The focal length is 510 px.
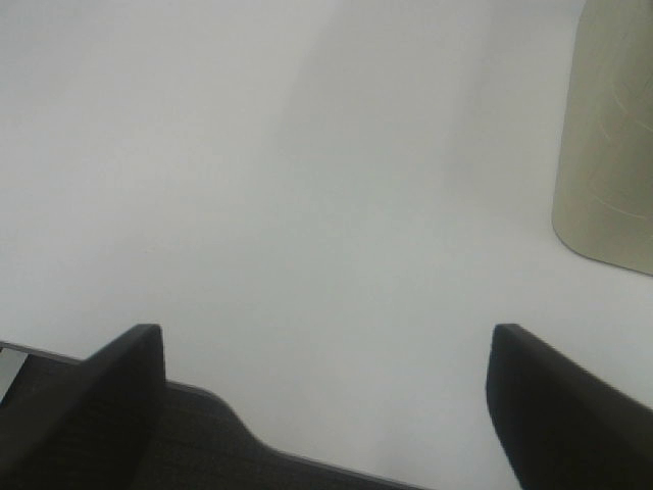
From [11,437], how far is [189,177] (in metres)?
0.377

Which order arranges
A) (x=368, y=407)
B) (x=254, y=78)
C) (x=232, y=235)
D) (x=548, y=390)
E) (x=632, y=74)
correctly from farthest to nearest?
(x=254, y=78), (x=232, y=235), (x=368, y=407), (x=632, y=74), (x=548, y=390)

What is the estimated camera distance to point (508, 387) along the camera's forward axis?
0.109m

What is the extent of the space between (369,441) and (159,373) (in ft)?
0.773

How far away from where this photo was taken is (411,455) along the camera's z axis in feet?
1.032

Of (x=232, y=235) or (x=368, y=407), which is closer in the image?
(x=368, y=407)

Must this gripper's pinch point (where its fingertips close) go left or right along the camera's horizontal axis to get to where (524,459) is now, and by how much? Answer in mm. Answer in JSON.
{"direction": "right", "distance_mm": 39}

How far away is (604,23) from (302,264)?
0.291 m

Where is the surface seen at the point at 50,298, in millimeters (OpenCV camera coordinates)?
(-200, 52, 373)

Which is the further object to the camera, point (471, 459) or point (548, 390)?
point (471, 459)

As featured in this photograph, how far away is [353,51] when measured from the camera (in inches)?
20.66

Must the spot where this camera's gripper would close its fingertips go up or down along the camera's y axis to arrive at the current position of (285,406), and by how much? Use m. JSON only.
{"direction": "down", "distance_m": 0.084}

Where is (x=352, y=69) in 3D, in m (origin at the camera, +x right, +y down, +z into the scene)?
(0.026, -0.157, 0.510)

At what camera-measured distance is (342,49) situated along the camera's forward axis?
1.729ft

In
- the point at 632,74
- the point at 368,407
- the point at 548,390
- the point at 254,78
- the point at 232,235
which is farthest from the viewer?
the point at 254,78

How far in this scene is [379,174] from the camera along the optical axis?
0.437 m

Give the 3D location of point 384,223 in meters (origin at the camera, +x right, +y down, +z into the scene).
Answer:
(0.046, -0.003, 0.409)

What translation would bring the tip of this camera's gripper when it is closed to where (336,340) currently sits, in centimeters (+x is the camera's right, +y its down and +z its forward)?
(0.6, 4.7, 23.5)

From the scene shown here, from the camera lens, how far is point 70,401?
0.082m

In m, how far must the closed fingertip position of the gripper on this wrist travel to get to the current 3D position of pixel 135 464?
0.045

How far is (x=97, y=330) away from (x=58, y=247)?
0.082 meters

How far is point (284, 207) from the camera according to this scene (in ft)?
1.368

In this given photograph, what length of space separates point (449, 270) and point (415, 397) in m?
0.100

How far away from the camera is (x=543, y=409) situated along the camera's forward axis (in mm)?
95

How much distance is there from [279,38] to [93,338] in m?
0.347

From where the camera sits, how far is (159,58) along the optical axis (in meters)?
0.519

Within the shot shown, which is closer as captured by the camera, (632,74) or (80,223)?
(632,74)
